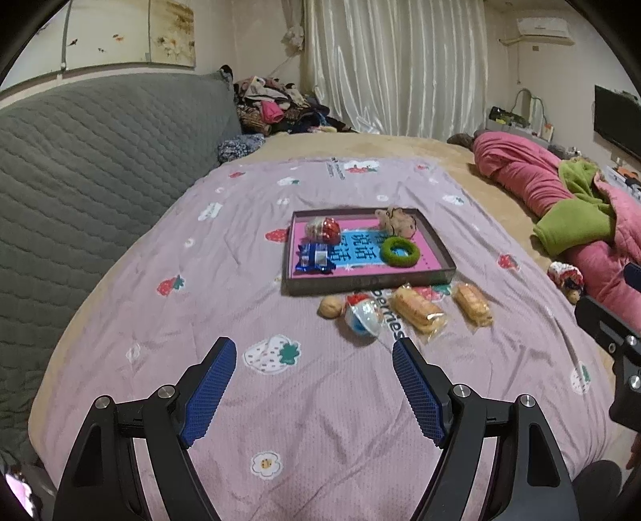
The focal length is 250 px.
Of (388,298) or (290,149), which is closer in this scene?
(388,298)

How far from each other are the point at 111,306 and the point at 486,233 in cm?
87.9

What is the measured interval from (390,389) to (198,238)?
20.32 inches

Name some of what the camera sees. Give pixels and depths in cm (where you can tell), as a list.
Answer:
- small beige plush toy (398, 223): 49.5 cm
- round tan walnut (331, 307): 36.9 cm
- fuzzy green ring (400, 251)

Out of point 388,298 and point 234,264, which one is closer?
point 388,298

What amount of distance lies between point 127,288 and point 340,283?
435mm

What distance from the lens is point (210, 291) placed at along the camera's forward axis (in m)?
0.409

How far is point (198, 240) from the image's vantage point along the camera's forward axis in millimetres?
537

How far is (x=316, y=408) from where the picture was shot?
256 mm

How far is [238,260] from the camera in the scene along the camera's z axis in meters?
0.476

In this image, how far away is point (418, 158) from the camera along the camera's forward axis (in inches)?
39.73

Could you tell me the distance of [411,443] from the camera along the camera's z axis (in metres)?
0.210

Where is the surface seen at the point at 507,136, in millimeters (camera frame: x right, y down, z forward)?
(812, -588, 690)

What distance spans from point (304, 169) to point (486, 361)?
0.823 meters

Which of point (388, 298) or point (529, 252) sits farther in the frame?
point (529, 252)

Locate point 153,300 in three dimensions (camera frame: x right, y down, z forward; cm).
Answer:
(-30.6, 4.8, 39.0)

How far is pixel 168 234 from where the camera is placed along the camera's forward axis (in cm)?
56.0

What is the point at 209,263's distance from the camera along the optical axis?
0.471 metres
